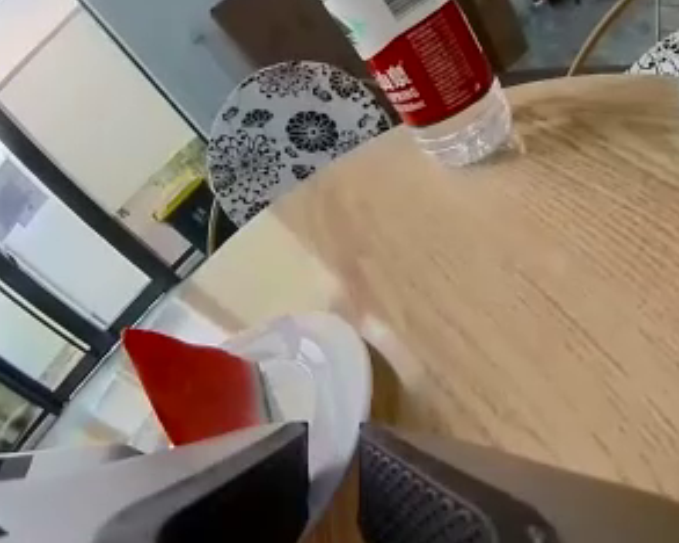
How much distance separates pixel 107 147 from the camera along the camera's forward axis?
6.591ft

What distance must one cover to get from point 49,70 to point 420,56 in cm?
269.7

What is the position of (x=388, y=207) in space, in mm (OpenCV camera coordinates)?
(31, -41, 221)

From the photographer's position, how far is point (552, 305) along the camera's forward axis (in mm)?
113

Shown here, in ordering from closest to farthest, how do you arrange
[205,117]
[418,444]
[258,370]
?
[418,444], [258,370], [205,117]

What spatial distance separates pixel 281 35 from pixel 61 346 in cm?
274.2

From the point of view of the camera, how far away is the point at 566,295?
0.112m

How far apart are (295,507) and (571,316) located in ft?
0.355

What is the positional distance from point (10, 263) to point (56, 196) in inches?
24.13

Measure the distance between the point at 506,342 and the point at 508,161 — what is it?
0.111 metres

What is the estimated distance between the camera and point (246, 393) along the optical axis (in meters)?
0.154

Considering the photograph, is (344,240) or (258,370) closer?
(258,370)

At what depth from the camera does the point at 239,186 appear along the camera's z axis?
68.3 centimetres

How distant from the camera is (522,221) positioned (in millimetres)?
146

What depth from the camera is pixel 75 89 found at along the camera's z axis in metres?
1.778

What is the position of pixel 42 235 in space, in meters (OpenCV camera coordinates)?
(-2.066, -0.232, 1.992)

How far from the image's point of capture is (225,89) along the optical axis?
196.5cm

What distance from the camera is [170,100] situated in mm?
2061

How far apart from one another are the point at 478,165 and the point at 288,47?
2.087m

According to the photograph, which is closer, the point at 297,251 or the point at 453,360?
the point at 453,360

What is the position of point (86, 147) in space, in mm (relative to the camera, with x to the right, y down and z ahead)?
(-1686, -815, 1947)

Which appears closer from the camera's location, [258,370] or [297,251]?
[258,370]

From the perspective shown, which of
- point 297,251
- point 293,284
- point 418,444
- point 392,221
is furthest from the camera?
point 297,251
